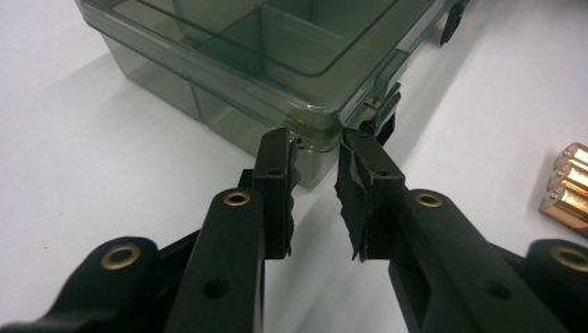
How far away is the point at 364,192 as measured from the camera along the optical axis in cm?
7.6

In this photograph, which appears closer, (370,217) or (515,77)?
(370,217)

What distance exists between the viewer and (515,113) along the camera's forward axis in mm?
169

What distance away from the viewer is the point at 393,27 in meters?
0.112

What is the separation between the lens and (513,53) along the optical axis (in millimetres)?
202

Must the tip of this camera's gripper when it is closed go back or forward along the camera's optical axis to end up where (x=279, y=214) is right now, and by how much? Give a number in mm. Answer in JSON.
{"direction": "back", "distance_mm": 38}

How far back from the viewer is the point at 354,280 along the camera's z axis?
112 mm

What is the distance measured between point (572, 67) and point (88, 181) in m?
0.288

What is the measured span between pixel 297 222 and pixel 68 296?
85 mm

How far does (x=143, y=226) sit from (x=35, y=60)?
136 mm

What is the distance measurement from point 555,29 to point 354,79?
22.8 cm

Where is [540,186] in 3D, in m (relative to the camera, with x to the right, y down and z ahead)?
(0.116, 0.009, 0.140)

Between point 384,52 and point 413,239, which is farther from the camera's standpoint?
point 384,52

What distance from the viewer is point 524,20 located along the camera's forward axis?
229mm

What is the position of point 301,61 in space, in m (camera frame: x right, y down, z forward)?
(0.002, -0.034, 0.098)

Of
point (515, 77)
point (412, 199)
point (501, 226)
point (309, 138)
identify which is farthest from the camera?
point (515, 77)

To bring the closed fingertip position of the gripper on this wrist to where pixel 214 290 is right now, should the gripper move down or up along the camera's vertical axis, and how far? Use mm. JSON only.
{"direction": "down", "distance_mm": 19}

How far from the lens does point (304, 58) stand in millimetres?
99

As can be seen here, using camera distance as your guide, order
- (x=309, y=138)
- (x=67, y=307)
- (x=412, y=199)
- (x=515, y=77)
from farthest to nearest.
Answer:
(x=515, y=77) > (x=309, y=138) > (x=412, y=199) > (x=67, y=307)

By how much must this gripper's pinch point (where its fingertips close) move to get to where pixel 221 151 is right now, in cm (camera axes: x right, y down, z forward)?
(-4.5, -0.9, 3.2)

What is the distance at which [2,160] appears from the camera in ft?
0.443

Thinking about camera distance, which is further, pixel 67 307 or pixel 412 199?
pixel 412 199

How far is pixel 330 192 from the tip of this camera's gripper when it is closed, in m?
0.024

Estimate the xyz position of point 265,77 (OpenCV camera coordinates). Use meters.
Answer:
(-0.009, -0.028, 0.095)

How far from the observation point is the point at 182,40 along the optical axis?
0.109 metres

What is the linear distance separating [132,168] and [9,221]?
0.158 feet

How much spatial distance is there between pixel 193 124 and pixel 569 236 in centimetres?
17.7
